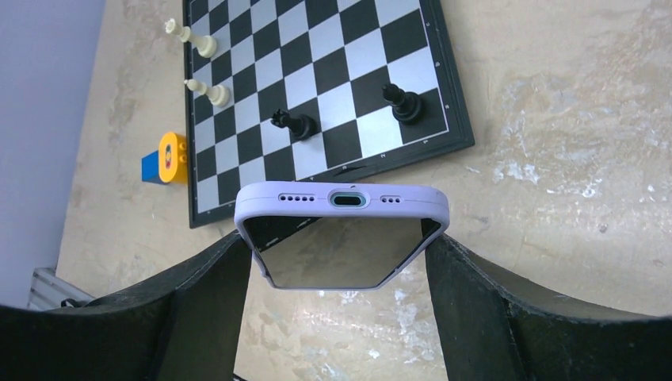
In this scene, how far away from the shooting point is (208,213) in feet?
1.240

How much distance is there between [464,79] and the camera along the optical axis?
10.49 inches

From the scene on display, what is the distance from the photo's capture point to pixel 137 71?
1.795 ft

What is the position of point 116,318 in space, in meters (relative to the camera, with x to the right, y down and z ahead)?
(-0.038, 0.021, 0.057)

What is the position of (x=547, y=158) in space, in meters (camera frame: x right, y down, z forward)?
(0.138, -0.025, 0.230)

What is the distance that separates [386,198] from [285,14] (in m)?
0.312

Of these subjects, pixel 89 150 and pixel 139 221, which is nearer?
pixel 139 221

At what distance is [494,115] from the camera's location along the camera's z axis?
0.826 ft

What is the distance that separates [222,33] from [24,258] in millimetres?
595

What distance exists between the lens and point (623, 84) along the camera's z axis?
0.699 ft

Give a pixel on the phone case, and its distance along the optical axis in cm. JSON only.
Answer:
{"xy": [342, 197], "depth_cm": 11.0}

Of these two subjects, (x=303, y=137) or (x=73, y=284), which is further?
(x=73, y=284)

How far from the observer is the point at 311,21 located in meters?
0.331

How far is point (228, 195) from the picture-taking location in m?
0.364

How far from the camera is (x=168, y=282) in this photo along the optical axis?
8.8cm

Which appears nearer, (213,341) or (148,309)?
(148,309)

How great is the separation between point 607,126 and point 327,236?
206 mm

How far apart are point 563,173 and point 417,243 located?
15.5 cm
